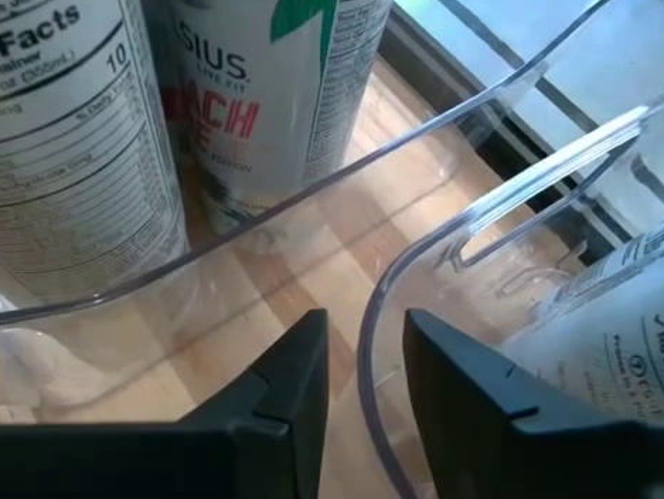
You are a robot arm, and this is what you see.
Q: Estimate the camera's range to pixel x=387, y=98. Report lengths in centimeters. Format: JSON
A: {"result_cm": 25}
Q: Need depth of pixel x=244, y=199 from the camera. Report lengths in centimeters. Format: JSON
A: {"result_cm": 16}
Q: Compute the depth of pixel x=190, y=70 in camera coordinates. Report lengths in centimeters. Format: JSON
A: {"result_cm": 12}
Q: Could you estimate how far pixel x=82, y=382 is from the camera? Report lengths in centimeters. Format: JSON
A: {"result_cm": 17}
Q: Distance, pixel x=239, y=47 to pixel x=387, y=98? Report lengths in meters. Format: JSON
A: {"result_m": 0.16}
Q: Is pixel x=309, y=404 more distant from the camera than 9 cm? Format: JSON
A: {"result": false}
